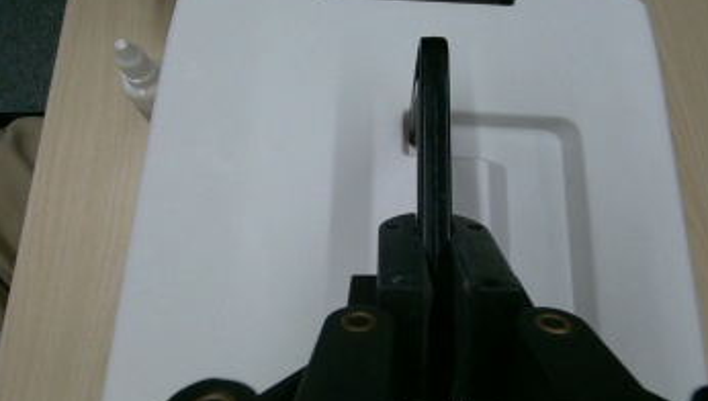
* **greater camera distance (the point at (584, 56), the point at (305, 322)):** the point at (584, 56)
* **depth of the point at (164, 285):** 4.9 inches
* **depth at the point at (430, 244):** 3.6 inches
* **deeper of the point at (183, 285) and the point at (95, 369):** the point at (95, 369)
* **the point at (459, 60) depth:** 6.4 inches
